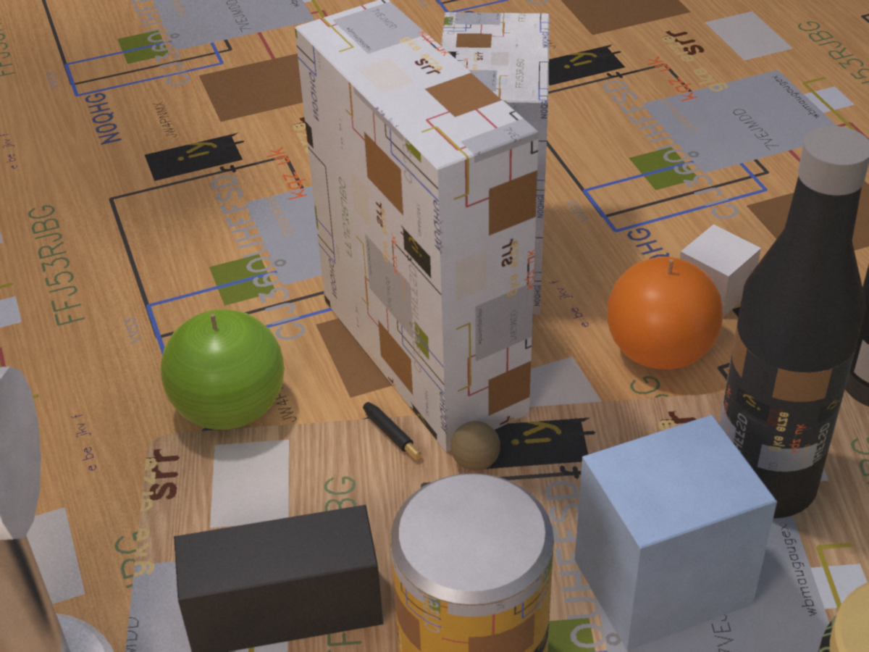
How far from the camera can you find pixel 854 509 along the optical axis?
0.75 metres

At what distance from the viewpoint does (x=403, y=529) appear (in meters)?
0.61

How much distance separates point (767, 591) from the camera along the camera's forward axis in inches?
27.87

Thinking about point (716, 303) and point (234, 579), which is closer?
point (234, 579)

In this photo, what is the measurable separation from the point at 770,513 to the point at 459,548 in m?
0.16

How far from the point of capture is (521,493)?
0.62 m

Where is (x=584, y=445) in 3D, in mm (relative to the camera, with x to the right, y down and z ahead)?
(88, 70, 785)

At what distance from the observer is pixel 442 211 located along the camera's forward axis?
2.170ft

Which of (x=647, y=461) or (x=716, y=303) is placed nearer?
(x=647, y=461)

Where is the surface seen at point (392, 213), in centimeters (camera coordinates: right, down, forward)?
(-2.3, -6.0, 71.7)

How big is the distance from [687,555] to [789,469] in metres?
0.10

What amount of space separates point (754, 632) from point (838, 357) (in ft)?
0.49

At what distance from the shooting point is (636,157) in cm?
99.0

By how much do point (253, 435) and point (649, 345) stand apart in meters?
0.24

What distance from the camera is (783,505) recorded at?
0.73m

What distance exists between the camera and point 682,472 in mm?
657

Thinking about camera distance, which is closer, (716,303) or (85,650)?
(85,650)
